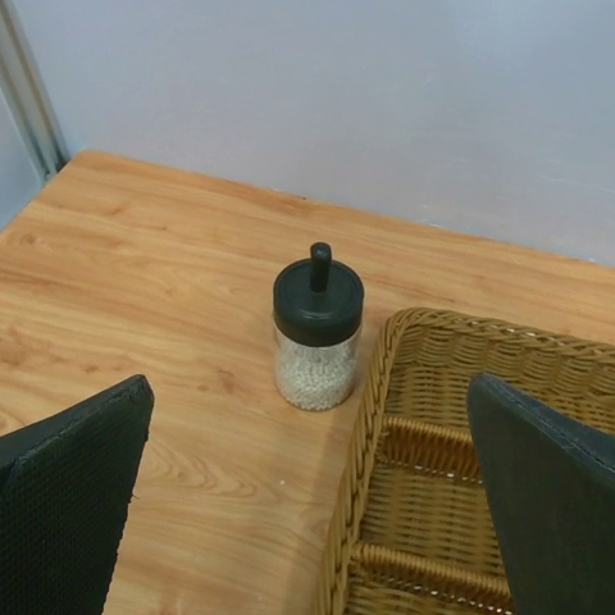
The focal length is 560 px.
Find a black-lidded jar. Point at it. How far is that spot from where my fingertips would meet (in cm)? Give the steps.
Where the fingertips would meet: pixel (309, 382), depth: about 14.9 cm
Black-lidded jar: pixel (319, 285), depth: about 36.4 cm
Forward = object depth - fingertip depth = 36.4 - 14.9 = 21.5 cm
Right of the fingertips: about 0.6 cm
Down from the fingertips: about -3.7 cm
Straight-line distance = sqrt(forward^2 + right^2 + down^2) = sqrt(21.5^2 + 0.6^2 + (-3.7)^2) = 21.8 cm
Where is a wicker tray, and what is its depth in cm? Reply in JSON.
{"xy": [413, 560], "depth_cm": 30.6}
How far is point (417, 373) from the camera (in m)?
0.448
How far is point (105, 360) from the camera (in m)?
0.464
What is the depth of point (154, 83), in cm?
55.2
